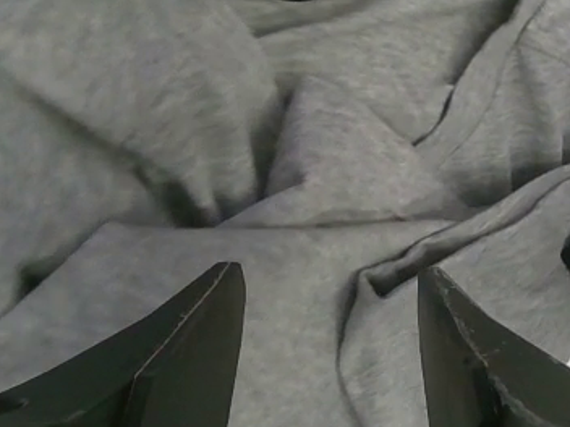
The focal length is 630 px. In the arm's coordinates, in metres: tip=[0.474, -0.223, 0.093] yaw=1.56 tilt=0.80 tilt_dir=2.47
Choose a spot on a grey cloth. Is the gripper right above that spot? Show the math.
Grey cloth: pixel (102, 123)
Going straight down, the gripper lands at: (242, 216)
Error right in the image ≈ -0.036 m
Error up in the image ≈ 0.031 m
Image right, in the arm's axes = (cos(yaw), sin(yaw)) = (cos(1.56), sin(1.56)) = (0.011, 1.000)
Image up, in the arm's axes = (-sin(yaw), cos(yaw)) = (-1.000, 0.011)
Move = error right · image right + error up · image up = -0.036 · (0.011, 1.000) + 0.031 · (-1.000, 0.011) = (-0.031, -0.036) m
Target = tip + move = (0.474, -0.223) + (-0.031, -0.036) = (0.443, -0.259) m
Length of the move = √((-0.031)² + (-0.036)²) = 0.048 m
Lined up (within 0.02 m)? 0.048 ≥ 0.02, so no
